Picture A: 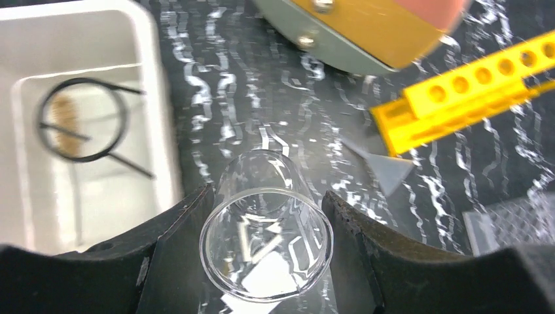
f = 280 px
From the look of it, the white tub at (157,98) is 255 millimetres from the camera.
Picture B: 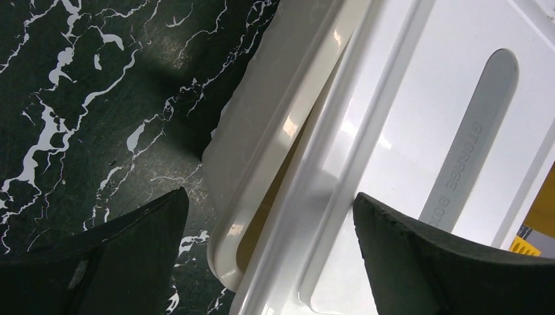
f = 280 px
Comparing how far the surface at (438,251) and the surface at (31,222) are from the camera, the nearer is the surface at (438,251).
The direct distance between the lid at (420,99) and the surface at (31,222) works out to 301 millimetres.
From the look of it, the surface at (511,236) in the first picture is 414 millimetres from the camera.
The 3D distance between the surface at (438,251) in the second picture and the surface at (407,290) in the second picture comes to 23 millimetres.
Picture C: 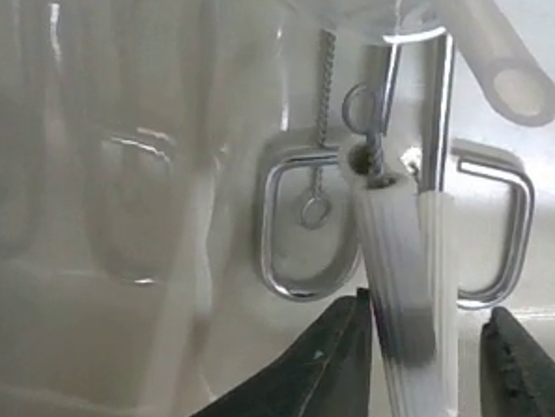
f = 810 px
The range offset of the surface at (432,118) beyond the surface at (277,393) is 113 millimetres.
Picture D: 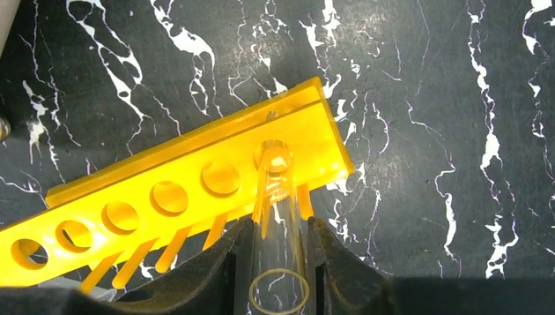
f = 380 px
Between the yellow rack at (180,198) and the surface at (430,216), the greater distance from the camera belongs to the surface at (430,216).
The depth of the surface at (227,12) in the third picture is 196 millimetres.
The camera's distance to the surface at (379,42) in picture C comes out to 200 millimetres.
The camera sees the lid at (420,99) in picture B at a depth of 156 millimetres.
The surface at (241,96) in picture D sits 288 millimetres from the camera.
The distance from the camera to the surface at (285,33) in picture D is 273 millimetres.
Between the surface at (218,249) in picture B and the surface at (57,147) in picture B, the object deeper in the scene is the surface at (57,147) in picture B.
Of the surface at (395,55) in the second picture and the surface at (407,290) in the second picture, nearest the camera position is the surface at (407,290) in the second picture.
